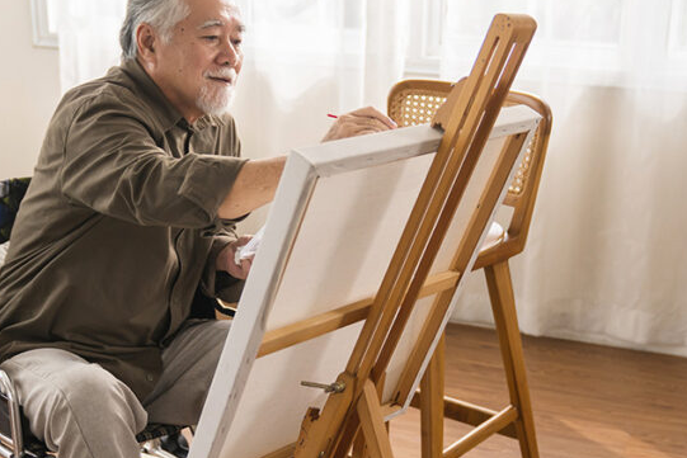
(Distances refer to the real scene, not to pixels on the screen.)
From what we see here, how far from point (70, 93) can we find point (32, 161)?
238 cm

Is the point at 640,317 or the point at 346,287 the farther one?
the point at 640,317

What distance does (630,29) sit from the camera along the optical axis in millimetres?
3147

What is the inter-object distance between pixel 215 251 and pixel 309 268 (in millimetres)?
802

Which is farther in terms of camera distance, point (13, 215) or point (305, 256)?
point (13, 215)

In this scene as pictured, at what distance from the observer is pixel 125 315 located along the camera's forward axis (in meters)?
1.91

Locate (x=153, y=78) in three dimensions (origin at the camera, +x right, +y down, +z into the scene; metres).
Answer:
(-0.33, -0.26, 1.93)

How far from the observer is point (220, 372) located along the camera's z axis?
133 cm

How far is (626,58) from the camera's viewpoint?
317cm

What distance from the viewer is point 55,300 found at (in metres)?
1.87

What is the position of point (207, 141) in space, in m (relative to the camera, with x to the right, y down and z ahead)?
(-0.25, -0.16, 2.05)

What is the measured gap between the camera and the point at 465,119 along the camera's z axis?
1.33 m

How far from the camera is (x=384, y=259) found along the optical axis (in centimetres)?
146

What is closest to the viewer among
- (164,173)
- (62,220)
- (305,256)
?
(305,256)

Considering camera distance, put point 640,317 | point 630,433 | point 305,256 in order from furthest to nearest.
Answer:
point 640,317, point 630,433, point 305,256

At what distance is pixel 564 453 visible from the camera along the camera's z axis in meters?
2.70

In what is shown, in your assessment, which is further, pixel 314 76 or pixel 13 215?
pixel 314 76

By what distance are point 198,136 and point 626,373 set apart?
67.8 inches

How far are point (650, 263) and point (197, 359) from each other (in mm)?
1789

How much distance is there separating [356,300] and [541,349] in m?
2.02

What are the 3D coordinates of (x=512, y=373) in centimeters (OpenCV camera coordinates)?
(35, 30, 220)

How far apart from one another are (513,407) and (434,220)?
971mm

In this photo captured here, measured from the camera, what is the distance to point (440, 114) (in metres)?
1.36
